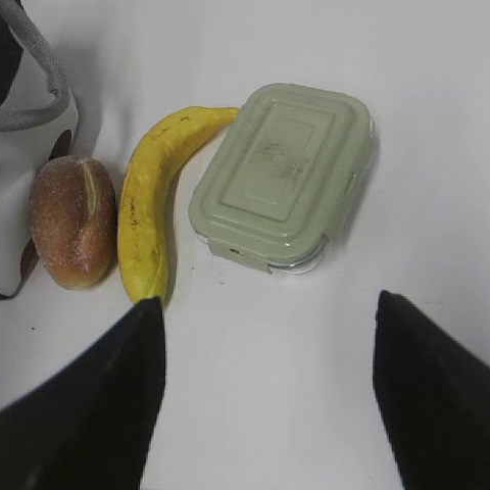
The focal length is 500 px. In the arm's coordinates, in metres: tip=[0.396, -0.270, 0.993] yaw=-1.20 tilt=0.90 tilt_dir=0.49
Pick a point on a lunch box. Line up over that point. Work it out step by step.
Lunch box: pixel (281, 180)
Spot straight below the gripper: (313, 422)
Gap right in the picture ≈ -0.012 m
Gap up in the picture ≈ 0.152 m
Picture right, in the arm's axes = (cos(yaw), sin(yaw)) = (cos(-1.20), sin(-1.20)) = (0.362, -0.932)
Picture up, in the arm's axes = (-sin(yaw), cos(yaw)) = (0.932, 0.362)
Move = gap right × picture right + gap up × picture up = -0.012 × (0.362, -0.932) + 0.152 × (0.932, 0.362) = (0.137, 0.066) m
Target = tip + move = (0.396, -0.270) + (0.137, 0.066) = (0.533, -0.204) m
Length of the move = √(0.137² + 0.066²) = 0.152 m
Lined up already (within 0.02 m)? 0.152 ≥ 0.02, so no
